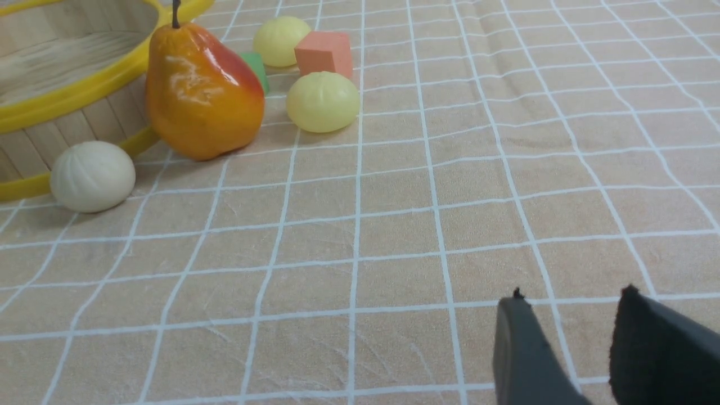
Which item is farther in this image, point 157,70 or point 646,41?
point 646,41

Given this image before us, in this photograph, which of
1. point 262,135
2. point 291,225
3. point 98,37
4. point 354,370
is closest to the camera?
point 354,370

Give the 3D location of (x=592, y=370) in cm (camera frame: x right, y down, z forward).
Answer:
(9.8, 7.1, 22.8)

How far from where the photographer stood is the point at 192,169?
37.7cm

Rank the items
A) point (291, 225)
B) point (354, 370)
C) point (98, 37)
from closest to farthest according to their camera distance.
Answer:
point (354, 370)
point (291, 225)
point (98, 37)

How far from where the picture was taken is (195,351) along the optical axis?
10.27 inches

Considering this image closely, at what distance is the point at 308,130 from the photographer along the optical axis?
15.37 inches

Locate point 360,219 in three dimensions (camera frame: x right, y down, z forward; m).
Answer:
(-0.007, 0.005, 0.318)

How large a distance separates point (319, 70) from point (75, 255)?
22.9 cm

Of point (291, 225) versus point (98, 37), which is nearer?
point (291, 225)

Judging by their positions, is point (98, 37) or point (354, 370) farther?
point (98, 37)

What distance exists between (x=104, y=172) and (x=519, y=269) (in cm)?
26.8

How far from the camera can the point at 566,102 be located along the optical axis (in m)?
0.384

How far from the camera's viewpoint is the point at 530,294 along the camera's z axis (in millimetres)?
262

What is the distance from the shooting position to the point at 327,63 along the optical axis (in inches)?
16.54

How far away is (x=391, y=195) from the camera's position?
0.330m

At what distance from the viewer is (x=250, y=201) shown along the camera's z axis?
343 mm

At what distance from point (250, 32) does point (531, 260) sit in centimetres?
41.4

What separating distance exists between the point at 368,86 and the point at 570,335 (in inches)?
10.71

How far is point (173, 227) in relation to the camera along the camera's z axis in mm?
332

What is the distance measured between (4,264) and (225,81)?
182 mm

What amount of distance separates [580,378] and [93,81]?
345 millimetres

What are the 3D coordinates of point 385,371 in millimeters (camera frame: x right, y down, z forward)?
(6, 75, 241)
